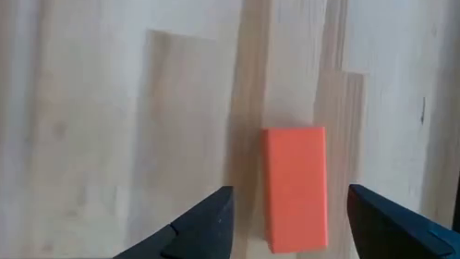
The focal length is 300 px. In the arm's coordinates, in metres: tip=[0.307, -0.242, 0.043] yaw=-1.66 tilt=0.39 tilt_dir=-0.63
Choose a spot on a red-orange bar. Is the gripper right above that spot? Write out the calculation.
Red-orange bar: at (294, 145)
Spot straight below the gripper: (273, 183)
Offset right in the image ~ 0.010 m
Offset up in the image ~ 0.018 m
Image right, in the arm's axes = (cos(yaw), sin(yaw)) = (cos(-1.66), sin(-1.66)) = (-0.089, -0.996)
Image up, in the arm's axes = (-sin(yaw), cos(yaw)) = (0.996, -0.089)
Move = offset right * image right + offset up * image up = 0.010 * (-0.089, -0.996) + 0.018 * (0.996, -0.089) = (0.017, -0.012) m
New position = tip + move = (0.307, -0.242) + (0.017, -0.012) = (0.324, -0.254) m
Distance to move = sqrt(0.017**2 + (-0.012)**2) = 0.021 m
Lined up (within 0.02 m)? 0.021 >= 0.02, so no
